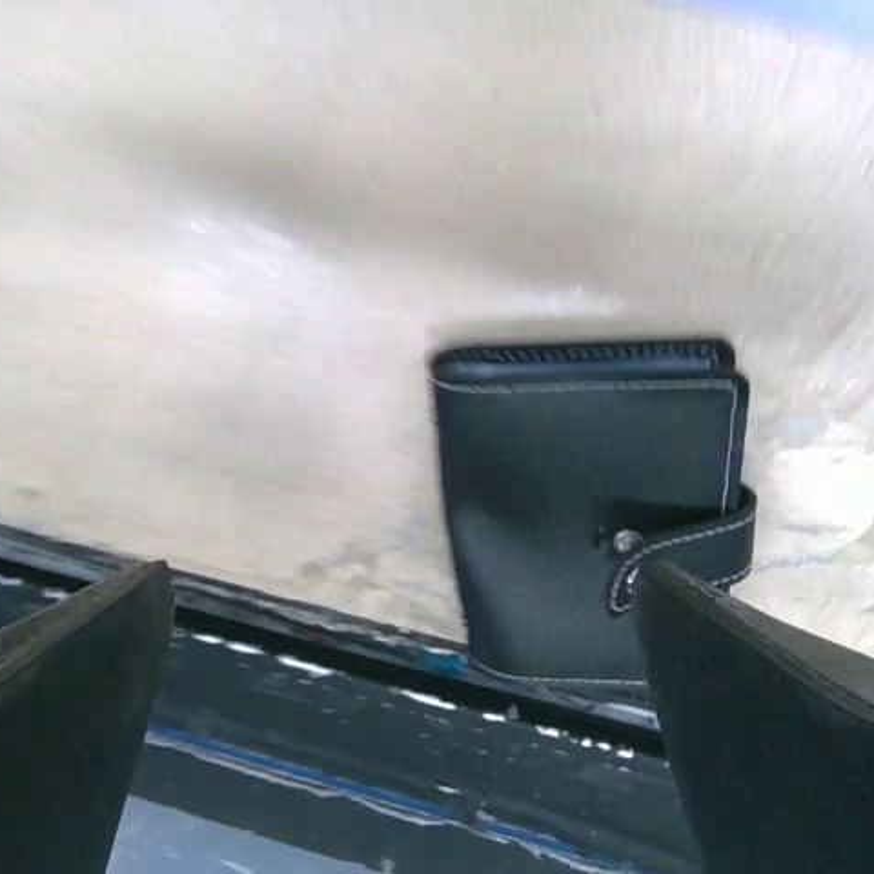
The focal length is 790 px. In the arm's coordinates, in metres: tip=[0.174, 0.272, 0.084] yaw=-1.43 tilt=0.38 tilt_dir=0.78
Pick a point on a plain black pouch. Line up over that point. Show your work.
Plain black pouch: pixel (590, 428)
Going straight down, the gripper lands at: (461, 425)
Gap right in the picture ≈ 0.033 m
Gap up in the picture ≈ 0.001 m
Picture right, in the arm's axes = (cos(yaw), sin(yaw)) = (cos(-1.43), sin(-1.43)) = (0.140, -0.990)
Picture up, in the arm's axes = (-sin(yaw), cos(yaw)) = (0.990, 0.140)
Move = gap right · picture right + gap up · picture up = 0.033 · (0.140, -0.990) + 0.001 · (0.990, 0.140) = (0.006, -0.033) m
Goal = tip + move = (0.174, 0.272) + (0.006, -0.033) = (0.180, 0.239) m
Distance to move = √(0.006² + (-0.033)²) = 0.034 m
Lined up already (within 0.02 m)? 0.034 ≥ 0.02, so no
